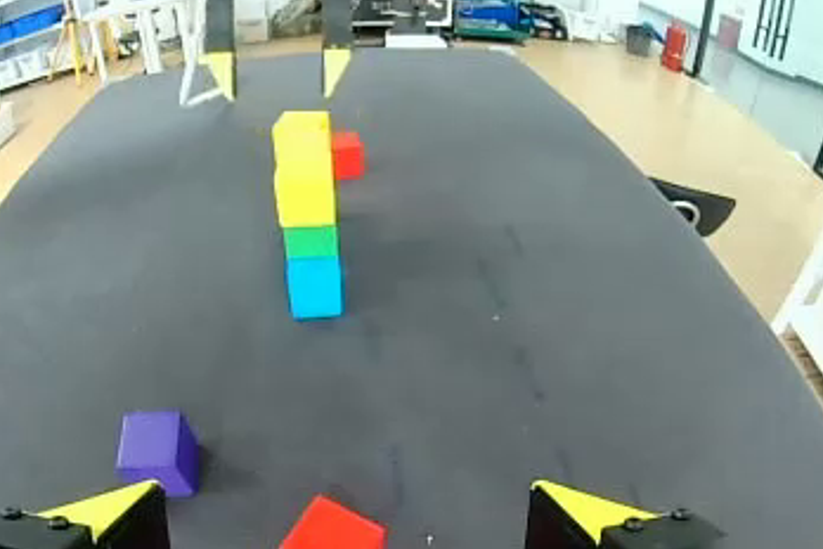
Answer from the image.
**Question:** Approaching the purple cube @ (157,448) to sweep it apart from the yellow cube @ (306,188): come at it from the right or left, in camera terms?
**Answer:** right

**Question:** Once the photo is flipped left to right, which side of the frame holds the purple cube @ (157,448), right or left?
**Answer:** right

